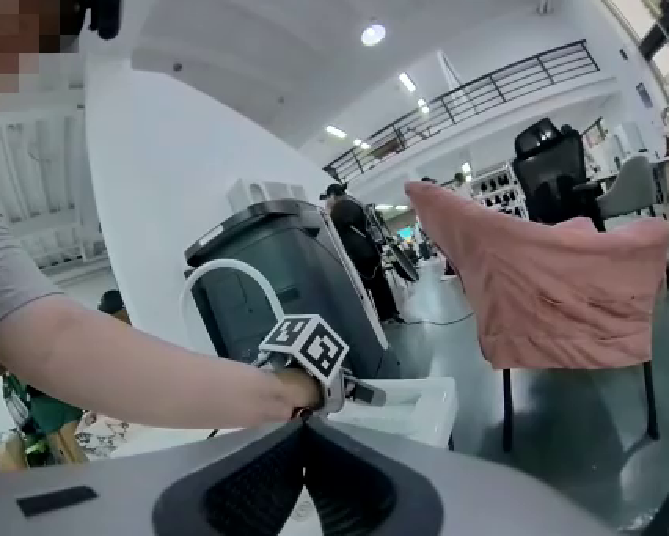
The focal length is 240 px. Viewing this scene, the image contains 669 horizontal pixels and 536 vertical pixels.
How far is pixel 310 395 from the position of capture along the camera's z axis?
0.831 feet

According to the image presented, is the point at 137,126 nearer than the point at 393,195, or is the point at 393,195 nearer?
the point at 137,126

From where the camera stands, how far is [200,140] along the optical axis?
195.7cm

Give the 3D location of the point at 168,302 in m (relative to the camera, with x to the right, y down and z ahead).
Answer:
(-0.632, 0.120, 0.774)

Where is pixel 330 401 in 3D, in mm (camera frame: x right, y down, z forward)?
(-2, 157, 254)

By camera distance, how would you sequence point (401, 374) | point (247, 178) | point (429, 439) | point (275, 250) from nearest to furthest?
1. point (429, 439)
2. point (275, 250)
3. point (401, 374)
4. point (247, 178)

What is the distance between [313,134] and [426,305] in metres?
5.342

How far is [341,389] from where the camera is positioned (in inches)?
10.75

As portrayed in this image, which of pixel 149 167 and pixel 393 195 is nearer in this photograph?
pixel 149 167

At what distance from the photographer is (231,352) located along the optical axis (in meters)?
0.880

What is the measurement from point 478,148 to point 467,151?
257 millimetres

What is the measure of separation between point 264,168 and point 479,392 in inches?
112.97

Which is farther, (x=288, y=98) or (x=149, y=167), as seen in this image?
(x=288, y=98)

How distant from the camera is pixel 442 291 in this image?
2.845 metres

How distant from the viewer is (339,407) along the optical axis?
0.265 m

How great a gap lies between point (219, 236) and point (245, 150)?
2.253 metres

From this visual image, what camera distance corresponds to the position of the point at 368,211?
225.4 cm

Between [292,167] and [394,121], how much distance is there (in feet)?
12.243

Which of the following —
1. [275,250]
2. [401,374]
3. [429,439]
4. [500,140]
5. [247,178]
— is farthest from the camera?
[500,140]

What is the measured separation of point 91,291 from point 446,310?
4.758m

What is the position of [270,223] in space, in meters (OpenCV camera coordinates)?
(-0.212, -0.151, 0.783)

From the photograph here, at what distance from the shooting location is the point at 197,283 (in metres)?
0.887

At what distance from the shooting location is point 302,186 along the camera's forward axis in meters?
3.150
